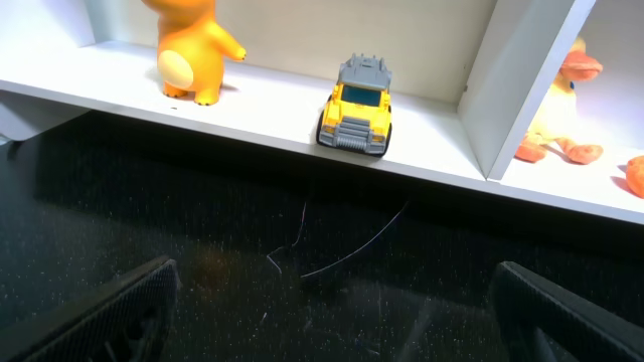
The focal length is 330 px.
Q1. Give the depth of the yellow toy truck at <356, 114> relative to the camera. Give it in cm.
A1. It's 26.4 cm away.

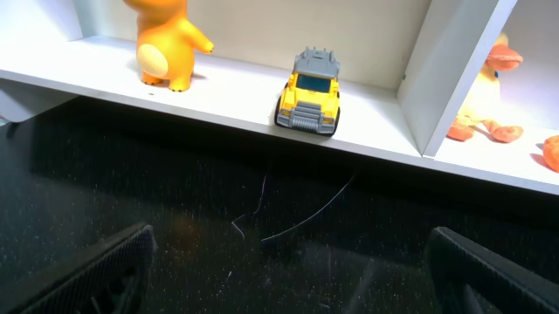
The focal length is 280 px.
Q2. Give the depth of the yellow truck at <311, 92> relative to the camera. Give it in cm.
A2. It's 26.8 cm away.

